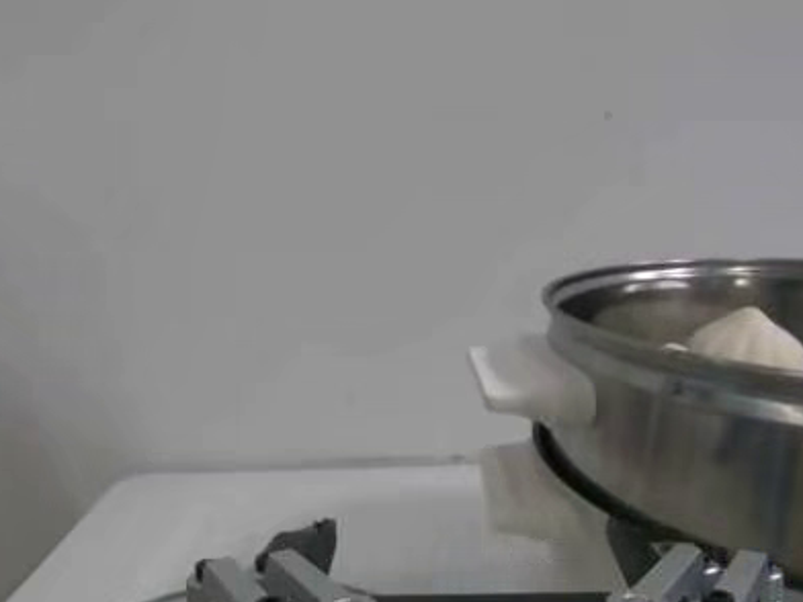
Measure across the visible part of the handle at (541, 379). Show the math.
True size ≈ 4.8 cm
Edge pixels: (478, 379), (588, 379)
Size in the image = 588 - 478 = 110 px
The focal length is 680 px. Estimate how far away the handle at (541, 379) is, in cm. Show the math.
Distance = focal length · true size / size in the image = 680 · 4.8 / 110 = 29.7 cm
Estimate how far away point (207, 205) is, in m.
0.592
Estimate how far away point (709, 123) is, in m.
0.591
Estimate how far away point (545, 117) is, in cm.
58.4
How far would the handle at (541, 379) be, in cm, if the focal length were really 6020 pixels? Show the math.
Distance = focal length · true size / size in the image = 6020 · 4.8 / 110 = 262.7 cm
